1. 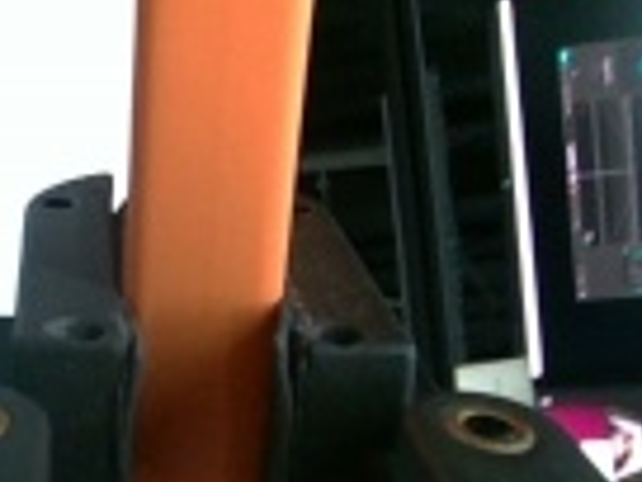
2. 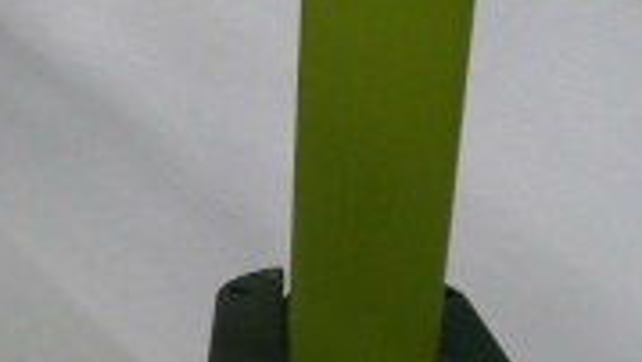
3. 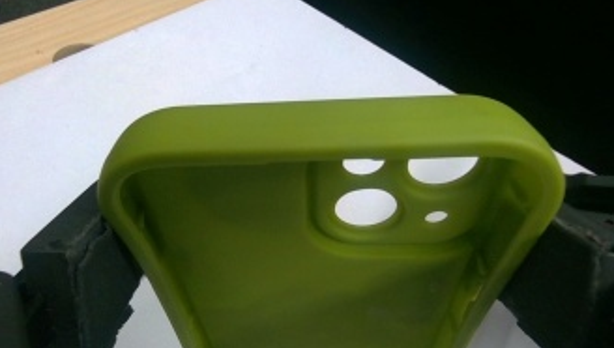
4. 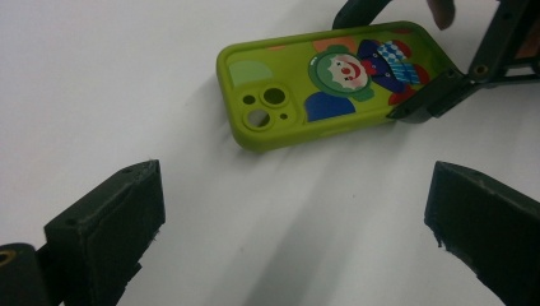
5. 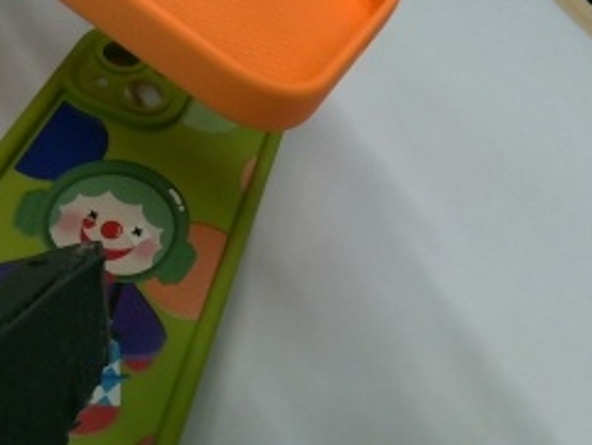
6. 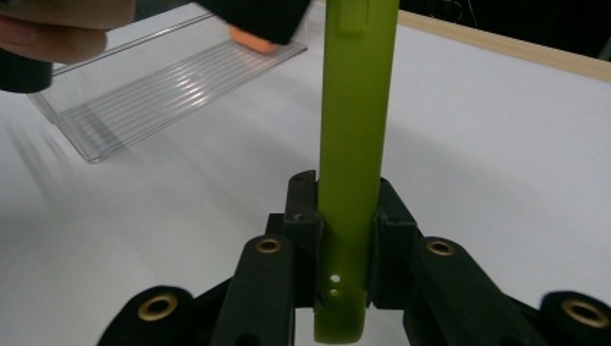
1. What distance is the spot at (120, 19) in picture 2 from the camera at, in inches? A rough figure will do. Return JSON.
{"result_in": 11}
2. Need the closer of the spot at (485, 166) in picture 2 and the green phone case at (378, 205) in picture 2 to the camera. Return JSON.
{"result": "green phone case at (378, 205) in picture 2"}
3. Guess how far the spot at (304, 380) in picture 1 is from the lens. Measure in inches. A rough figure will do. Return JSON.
{"result_in": 3}
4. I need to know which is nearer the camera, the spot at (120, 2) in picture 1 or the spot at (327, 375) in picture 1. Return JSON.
{"result": "spot at (327, 375) in picture 1"}
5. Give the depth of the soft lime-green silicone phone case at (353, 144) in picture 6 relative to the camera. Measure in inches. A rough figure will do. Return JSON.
{"result_in": 3}
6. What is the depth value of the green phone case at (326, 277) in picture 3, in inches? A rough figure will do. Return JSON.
{"result_in": 4}
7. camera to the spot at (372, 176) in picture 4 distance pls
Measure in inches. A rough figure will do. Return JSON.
{"result_in": 7}
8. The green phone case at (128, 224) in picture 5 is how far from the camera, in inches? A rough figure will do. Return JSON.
{"result_in": 6}
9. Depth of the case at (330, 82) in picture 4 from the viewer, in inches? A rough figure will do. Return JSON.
{"result_in": 7}
